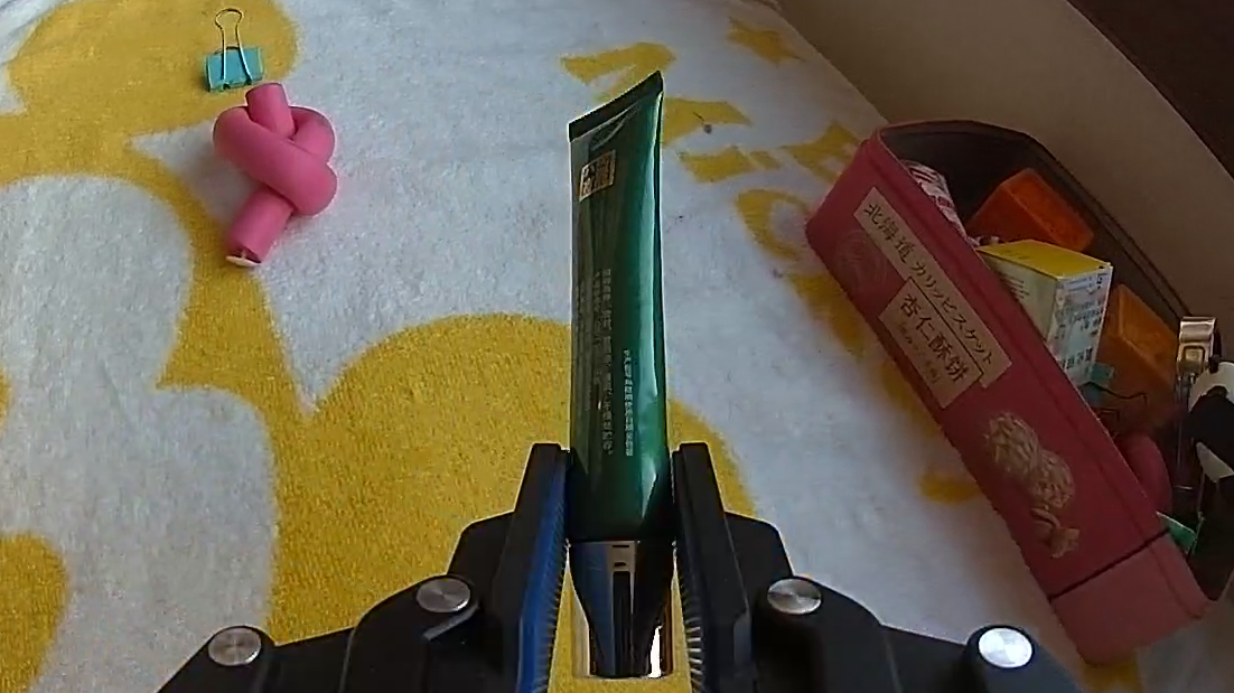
what depth is the green tube at
I need it in centimetres. Write numbers in words.
=> Thirteen centimetres.
Could you tell me whether the green tube would fit into a gap 3.5 centimetres wide? (Y/N)
=> Y.
